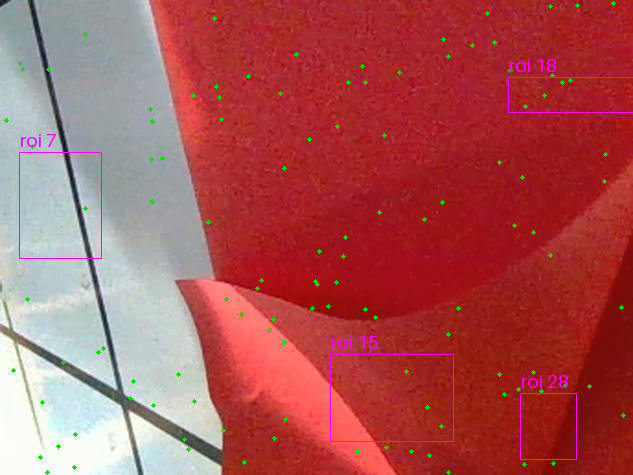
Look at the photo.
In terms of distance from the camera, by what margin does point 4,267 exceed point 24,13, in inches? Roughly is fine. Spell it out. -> three inches
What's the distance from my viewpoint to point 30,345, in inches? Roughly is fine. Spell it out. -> ten inches
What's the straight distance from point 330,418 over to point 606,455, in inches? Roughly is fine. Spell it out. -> two inches
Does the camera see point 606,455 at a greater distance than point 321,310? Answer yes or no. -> no
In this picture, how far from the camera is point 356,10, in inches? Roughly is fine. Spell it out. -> three inches
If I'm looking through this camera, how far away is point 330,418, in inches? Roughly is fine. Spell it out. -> four inches
